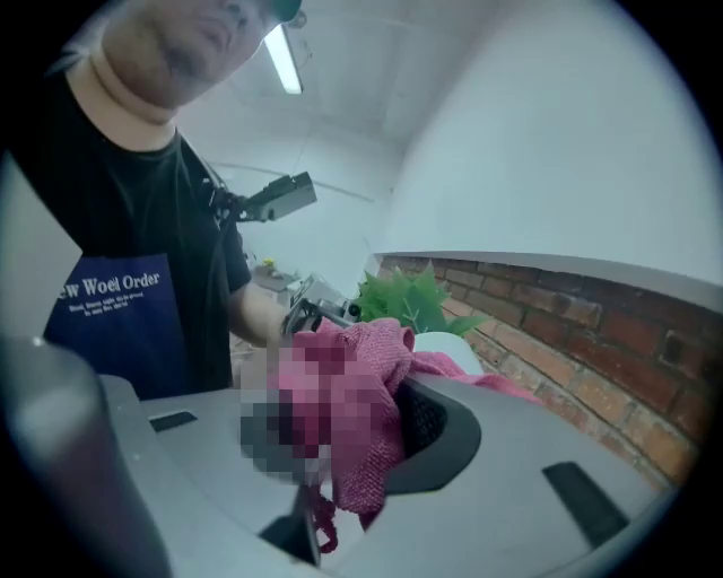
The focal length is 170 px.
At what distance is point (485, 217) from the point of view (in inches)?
14.80

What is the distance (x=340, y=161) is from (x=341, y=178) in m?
0.271

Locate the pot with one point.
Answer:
(452,344)

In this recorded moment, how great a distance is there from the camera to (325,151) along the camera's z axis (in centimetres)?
212.3

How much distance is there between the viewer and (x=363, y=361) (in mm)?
82

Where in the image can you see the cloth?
(363, 364)

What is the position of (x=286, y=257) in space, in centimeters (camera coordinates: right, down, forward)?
(-111.8, -43.4, 244.7)

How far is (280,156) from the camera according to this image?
6.997ft

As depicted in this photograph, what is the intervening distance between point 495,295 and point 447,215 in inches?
13.53

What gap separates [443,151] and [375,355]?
3.778 ft

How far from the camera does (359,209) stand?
2312 millimetres

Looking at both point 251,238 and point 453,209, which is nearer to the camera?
point 453,209

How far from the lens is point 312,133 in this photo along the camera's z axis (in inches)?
80.84

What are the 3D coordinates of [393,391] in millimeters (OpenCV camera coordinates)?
(18, 56, 82)

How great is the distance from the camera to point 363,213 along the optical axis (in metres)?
2.328

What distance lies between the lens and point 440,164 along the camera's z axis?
787 mm

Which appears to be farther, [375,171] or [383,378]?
[375,171]

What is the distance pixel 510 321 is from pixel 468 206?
36.7cm

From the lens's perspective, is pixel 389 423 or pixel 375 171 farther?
pixel 375 171
